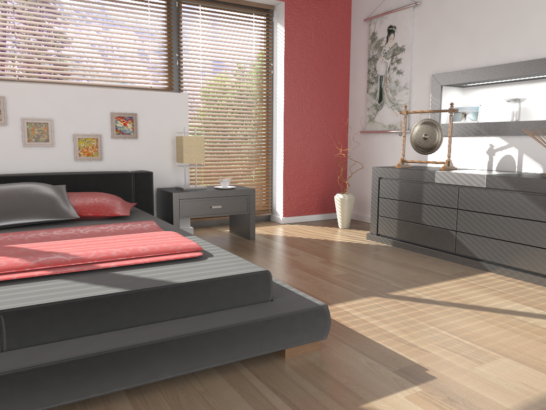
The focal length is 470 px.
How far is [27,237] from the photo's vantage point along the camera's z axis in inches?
89.4

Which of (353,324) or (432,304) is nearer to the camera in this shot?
(353,324)

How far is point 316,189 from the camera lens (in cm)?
486

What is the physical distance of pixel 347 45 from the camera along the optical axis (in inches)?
191

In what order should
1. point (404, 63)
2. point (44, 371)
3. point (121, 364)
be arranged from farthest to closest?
point (404, 63)
point (121, 364)
point (44, 371)

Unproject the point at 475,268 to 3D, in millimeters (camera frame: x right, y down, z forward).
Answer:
(1313, 410, 3069)

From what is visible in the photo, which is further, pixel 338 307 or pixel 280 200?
pixel 280 200

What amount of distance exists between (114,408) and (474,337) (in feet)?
4.69

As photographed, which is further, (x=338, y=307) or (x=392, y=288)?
(x=392, y=288)

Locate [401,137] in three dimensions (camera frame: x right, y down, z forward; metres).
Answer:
(1.18, -0.62, 4.34)

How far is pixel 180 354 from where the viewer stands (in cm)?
152

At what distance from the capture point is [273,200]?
15.8 ft

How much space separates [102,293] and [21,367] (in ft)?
1.06

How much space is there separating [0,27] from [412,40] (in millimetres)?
3303

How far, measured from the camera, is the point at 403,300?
2.44m

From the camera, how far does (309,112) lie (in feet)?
15.4

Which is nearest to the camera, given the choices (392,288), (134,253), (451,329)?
(134,253)

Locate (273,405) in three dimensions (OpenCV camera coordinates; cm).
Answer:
(0, 62, 145)

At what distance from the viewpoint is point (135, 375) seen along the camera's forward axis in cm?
145

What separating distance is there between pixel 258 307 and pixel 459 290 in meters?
1.37

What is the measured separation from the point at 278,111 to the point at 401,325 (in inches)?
117

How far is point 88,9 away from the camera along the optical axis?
3.76 meters

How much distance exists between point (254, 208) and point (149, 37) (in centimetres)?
170
